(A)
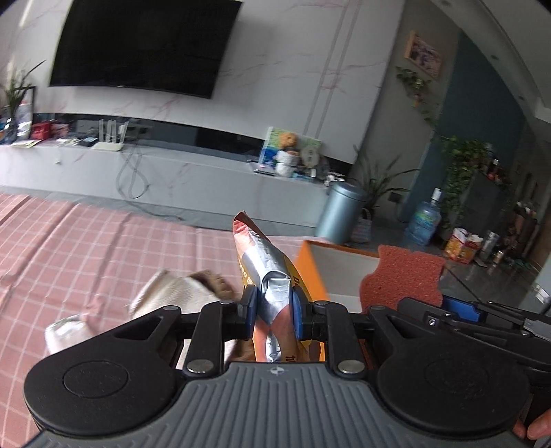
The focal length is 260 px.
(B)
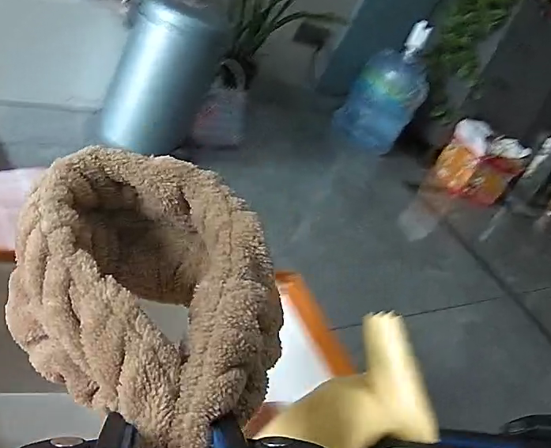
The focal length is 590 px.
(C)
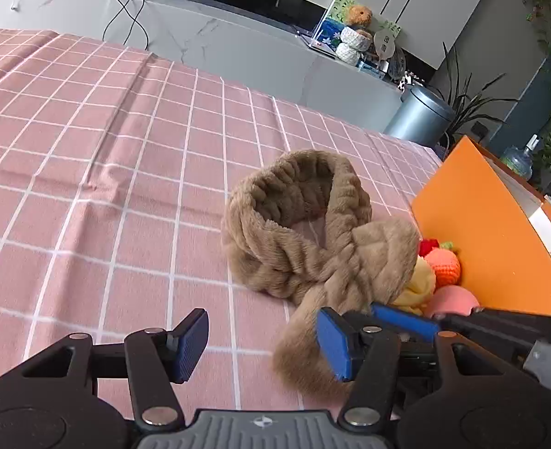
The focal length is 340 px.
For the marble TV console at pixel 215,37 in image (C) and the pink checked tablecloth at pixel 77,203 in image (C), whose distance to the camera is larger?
The marble TV console

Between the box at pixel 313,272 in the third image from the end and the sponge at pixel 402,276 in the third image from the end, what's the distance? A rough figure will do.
0.2 m

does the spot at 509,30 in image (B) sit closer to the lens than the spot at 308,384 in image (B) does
No

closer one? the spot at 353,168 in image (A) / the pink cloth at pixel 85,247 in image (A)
The pink cloth at pixel 85,247 in image (A)

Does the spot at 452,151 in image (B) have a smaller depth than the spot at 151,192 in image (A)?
No

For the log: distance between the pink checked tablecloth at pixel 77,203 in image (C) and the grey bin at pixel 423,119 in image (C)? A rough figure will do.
1.5 m

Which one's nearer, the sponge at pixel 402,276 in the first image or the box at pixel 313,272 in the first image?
The sponge

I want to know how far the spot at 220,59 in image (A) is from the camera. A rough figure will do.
1.3 m

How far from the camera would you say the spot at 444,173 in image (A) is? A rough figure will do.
2.3 m

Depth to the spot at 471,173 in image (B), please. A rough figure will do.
2.5 m

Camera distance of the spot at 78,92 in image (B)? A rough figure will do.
1.5 m

